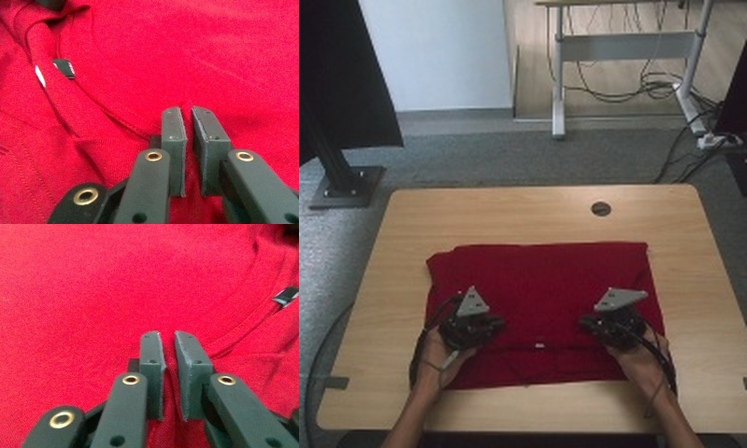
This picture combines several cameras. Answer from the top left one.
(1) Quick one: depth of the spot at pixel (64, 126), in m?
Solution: It's about 0.115 meters away.
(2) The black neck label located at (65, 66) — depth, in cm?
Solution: 14.5 centimeters, roughly.
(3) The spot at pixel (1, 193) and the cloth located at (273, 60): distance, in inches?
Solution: Estimated: 7.4 inches.
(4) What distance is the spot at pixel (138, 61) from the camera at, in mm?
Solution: 163 millimeters or so.
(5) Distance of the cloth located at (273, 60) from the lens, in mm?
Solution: Close to 152 millimeters.
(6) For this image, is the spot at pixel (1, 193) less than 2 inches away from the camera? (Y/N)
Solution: N
